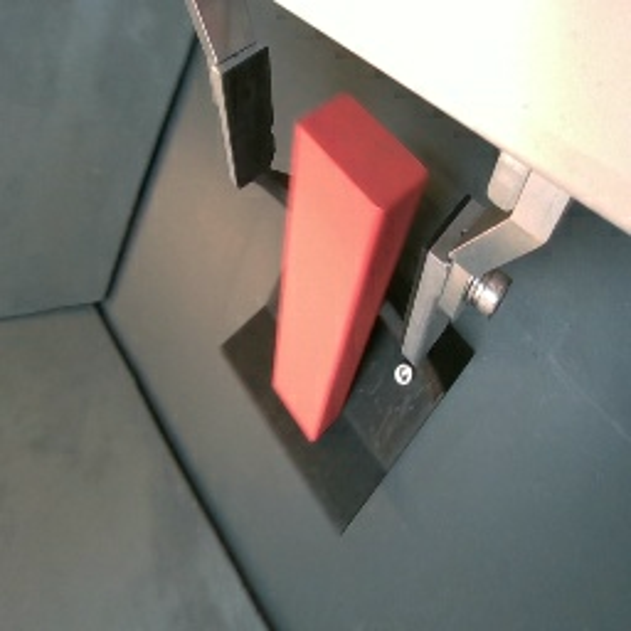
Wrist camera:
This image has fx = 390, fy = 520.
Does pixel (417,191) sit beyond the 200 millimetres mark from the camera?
No
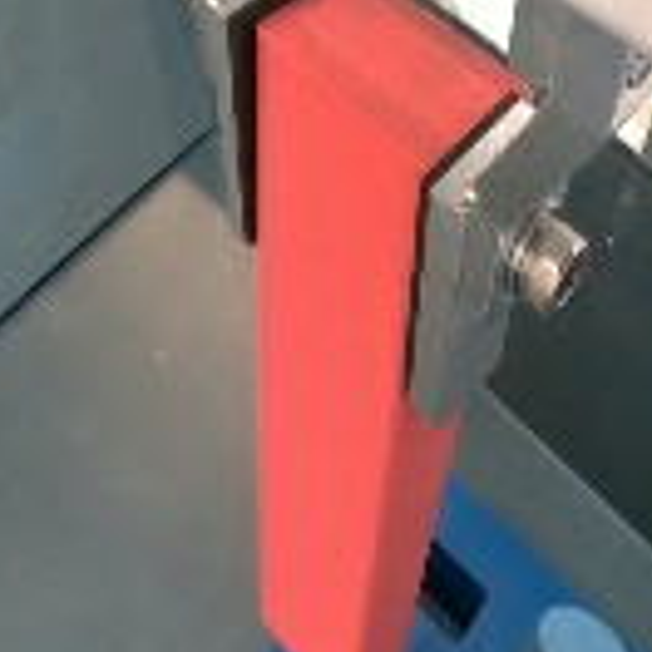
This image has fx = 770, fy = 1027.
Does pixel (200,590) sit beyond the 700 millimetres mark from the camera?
No
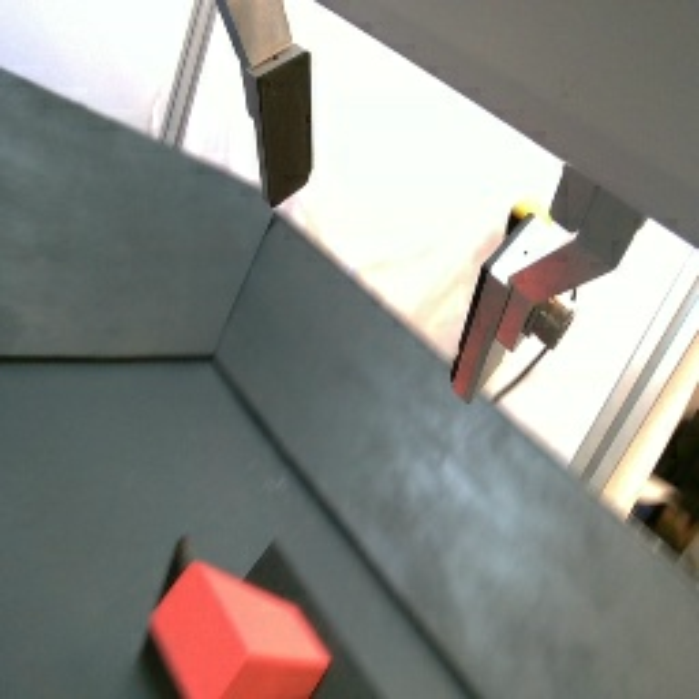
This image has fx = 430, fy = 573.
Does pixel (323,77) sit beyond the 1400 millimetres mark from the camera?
No
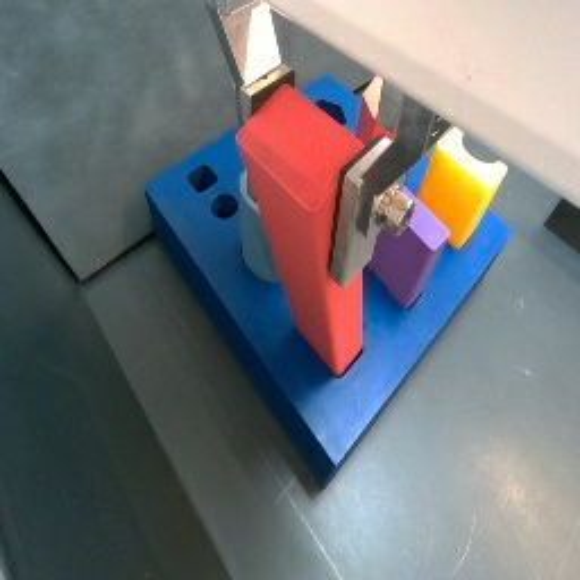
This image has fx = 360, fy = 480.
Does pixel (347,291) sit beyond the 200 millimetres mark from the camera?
No
